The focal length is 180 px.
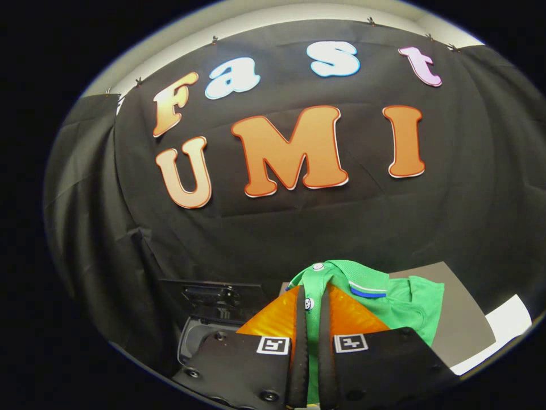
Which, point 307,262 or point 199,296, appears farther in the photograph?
point 307,262

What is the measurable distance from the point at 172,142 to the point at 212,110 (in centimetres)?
26.0

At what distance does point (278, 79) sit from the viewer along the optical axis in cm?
53.6

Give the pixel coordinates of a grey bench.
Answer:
(463, 319)

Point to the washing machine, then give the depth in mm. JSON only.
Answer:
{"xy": [210, 319], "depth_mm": 514}

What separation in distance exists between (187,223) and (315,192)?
64.6 centimetres

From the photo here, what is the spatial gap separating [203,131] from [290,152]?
0.39 meters

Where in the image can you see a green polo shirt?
(398, 299)

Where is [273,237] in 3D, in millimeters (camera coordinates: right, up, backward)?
(1, -153, -757)

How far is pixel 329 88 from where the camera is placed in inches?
19.89

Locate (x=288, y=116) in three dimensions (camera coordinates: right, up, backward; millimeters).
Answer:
(39, 356, -574)

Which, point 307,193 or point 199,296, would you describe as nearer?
point 199,296

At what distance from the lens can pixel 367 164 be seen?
1.866ft

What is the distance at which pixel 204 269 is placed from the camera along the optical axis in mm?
955

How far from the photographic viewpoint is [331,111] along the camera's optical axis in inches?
20.94

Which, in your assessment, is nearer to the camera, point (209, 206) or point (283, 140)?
point (283, 140)

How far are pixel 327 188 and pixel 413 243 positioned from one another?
499 millimetres

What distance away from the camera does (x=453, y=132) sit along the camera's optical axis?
1.344ft

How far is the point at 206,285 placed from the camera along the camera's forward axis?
0.46m

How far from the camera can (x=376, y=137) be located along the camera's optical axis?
527 mm
